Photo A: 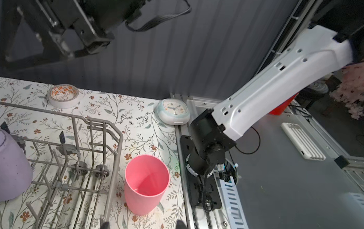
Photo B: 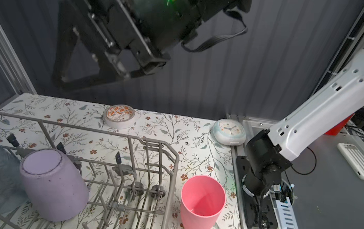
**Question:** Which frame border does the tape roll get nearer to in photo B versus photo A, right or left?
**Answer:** right

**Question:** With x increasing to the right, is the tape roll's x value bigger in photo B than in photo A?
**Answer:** yes

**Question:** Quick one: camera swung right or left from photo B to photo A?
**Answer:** right

